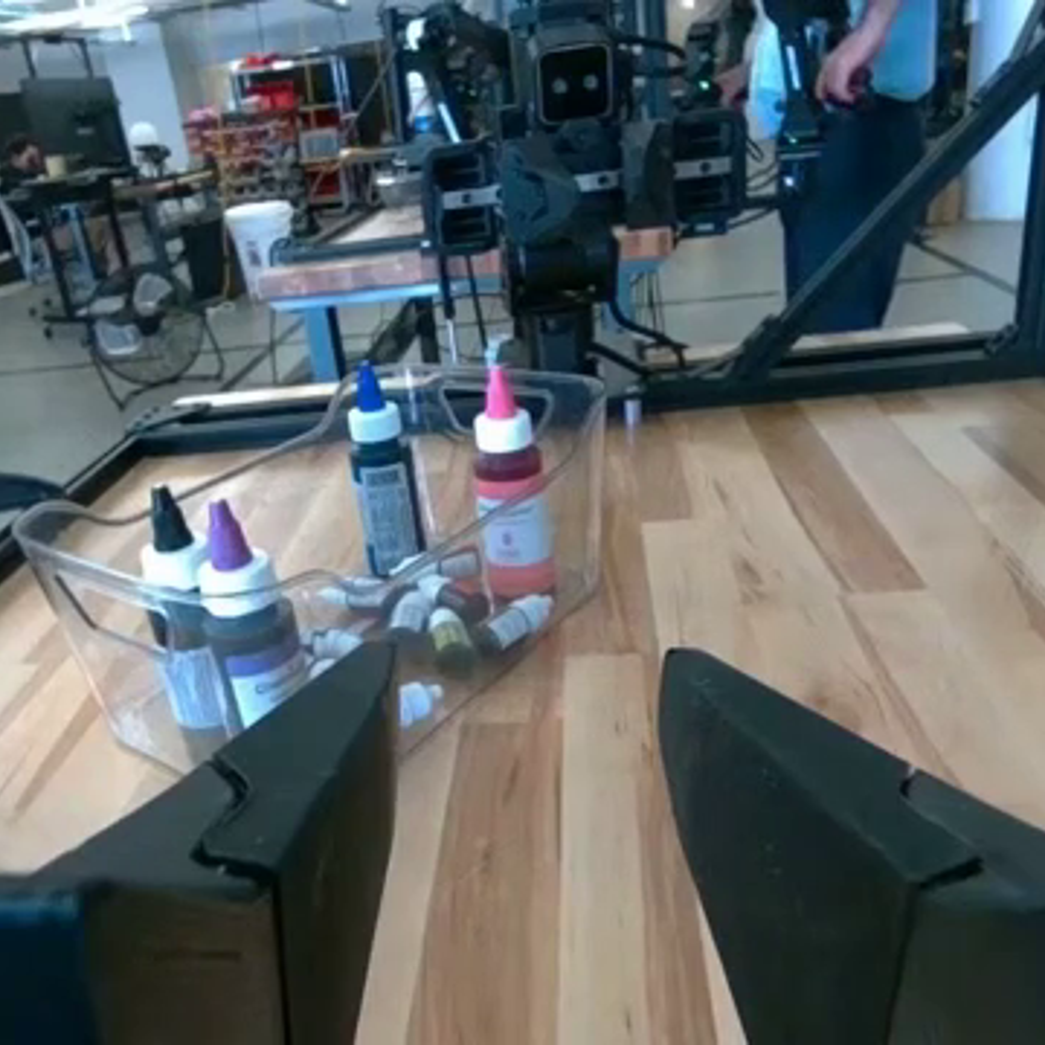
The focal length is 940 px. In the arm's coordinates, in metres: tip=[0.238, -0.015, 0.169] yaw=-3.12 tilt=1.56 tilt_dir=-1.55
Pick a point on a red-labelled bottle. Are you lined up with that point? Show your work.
Red-labelled bottle: at (518, 535)
Spot straight below the gripper: below the picture
Error right in the picture ≈ 0.003 m
Error up in the picture ≈ 0.323 m
Picture right, in the arm's axes = (cos(yaw), sin(yaw)) = (cos(-3.12), sin(-3.12)) = (-1.000, -0.022)
Picture up, in the arm's axes = (-sin(yaw), cos(yaw)) = (0.022, -1.000)
Move = error right · picture right + error up · picture up = 0.003 · (-1.000, -0.022) + 0.323 · (0.022, -1.000) = (0.004, -0.323) m
Target = tip + move = (0.238, -0.015) + (0.004, -0.323) = (0.242, -0.338) m
Length of the move = √(0.004² + (-0.323)²) = 0.323 m
Lined up (within 0.02 m)? 0.323 ≥ 0.02, so no
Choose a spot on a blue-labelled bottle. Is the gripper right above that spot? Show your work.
Blue-labelled bottle: at (375, 425)
Spot straight below the gripper: below the picture
Error right in the picture ≈ -0.064 m
Error up in the picture ≈ 0.394 m
Picture right, in the arm's axes = (cos(yaw), sin(yaw)) = (cos(-3.12), sin(-3.12)) = (-1.000, -0.022)
Picture up, in the arm's axes = (-sin(yaw), cos(yaw)) = (0.022, -1.000)
Move = error right · picture right + error up · picture up = -0.064 · (-1.000, -0.022) + 0.394 · (0.022, -1.000) = (0.073, -0.393) m
Target = tip + move = (0.238, -0.015) + (0.073, -0.393) = (0.311, -0.408) m
Length of the move = √(0.073² + (-0.393)²) = 0.400 m
Lined up (within 0.02 m)? 0.400 ≥ 0.02, so no
